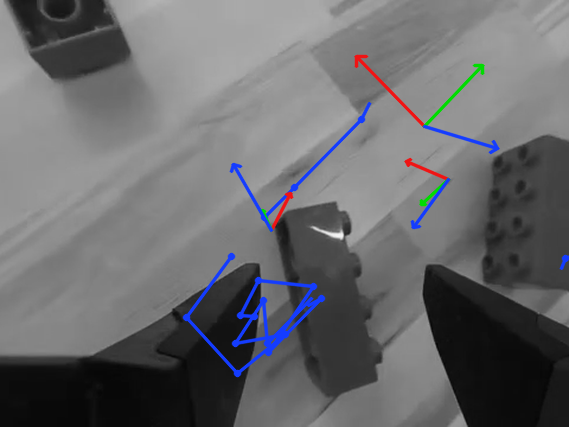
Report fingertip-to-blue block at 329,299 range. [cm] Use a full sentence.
Measured at the fingertips, my distance to the blue block at 329,299 is 2.4 cm.
